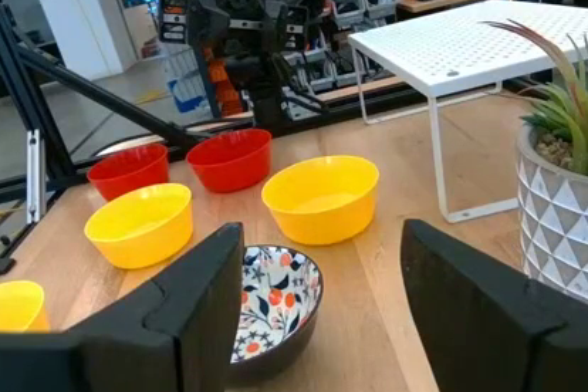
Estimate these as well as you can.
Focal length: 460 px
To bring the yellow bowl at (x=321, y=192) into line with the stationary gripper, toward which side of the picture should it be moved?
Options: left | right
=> left
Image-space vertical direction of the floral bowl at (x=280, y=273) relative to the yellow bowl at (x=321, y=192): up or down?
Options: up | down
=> down
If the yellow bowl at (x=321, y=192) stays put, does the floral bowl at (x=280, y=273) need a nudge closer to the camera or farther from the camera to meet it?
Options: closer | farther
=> farther
